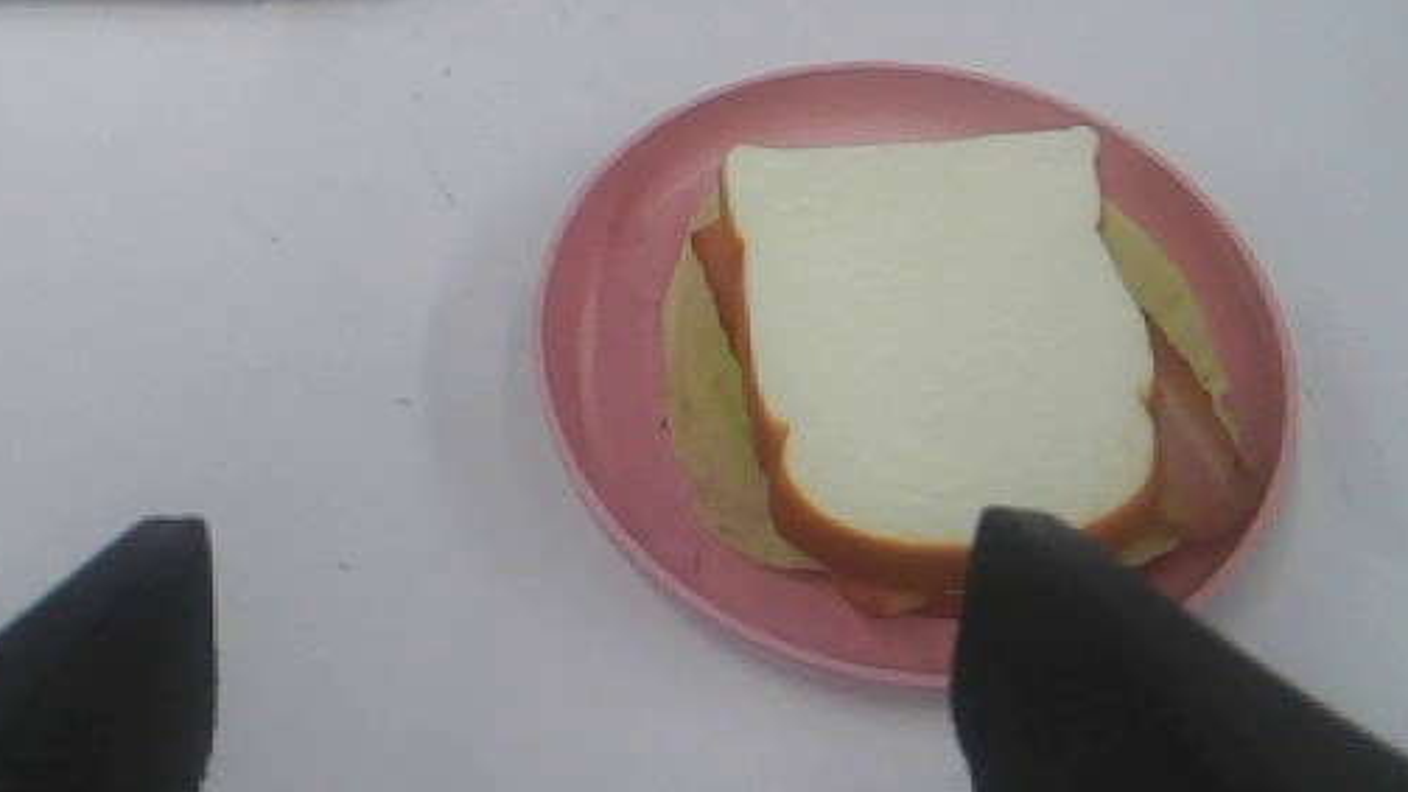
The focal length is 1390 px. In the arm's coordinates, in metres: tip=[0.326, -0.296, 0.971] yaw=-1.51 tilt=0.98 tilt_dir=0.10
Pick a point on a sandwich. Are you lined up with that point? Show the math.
Sandwich: at (936, 337)
Spot straight below the gripper: below the picture
Offset right in the picture ≈ 0.087 m
Offset up in the picture ≈ 0.151 m
Picture right, in the arm's axes = (cos(yaw), sin(yaw)) = (cos(-1.51), sin(-1.51)) = (0.061, -0.998)
Picture up, in the arm's axes = (-sin(yaw), cos(yaw)) = (0.998, 0.061)
Move = offset right * picture right + offset up * picture up = 0.087 * (0.061, -0.998) + 0.151 * (0.998, 0.061) = (0.156, -0.078) m
New position = tip + move = (0.326, -0.296) + (0.156, -0.078) = (0.482, -0.374) m
Length of the move = sqrt(0.156^2 + (-0.078)^2) = 0.174 m
Lined up (within 0.02 m)? 0.174 >= 0.02, so no
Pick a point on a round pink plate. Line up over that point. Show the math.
Round pink plate: at (600, 337)
Spot straight below the gripper: below the picture
Offset right in the picture ≈ -0.002 m
Offset up in the picture ≈ 0.178 m
Picture right, in the arm's axes = (cos(yaw), sin(yaw)) = (cos(-1.51), sin(-1.51)) = (0.061, -0.998)
Picture up, in the arm's axes = (-sin(yaw), cos(yaw)) = (0.998, 0.061)
Move = offset right * picture right + offset up * picture up = -0.002 * (0.061, -0.998) + 0.178 * (0.998, 0.061) = (0.178, 0.013) m
New position = tip + move = (0.326, -0.296) + (0.178, 0.013) = (0.504, -0.283) m
Length of the move = sqrt(0.178^2 + 0.013^2) = 0.178 m
Lined up to begin with (within 0.02 m)? 0.178 >= 0.02, so no
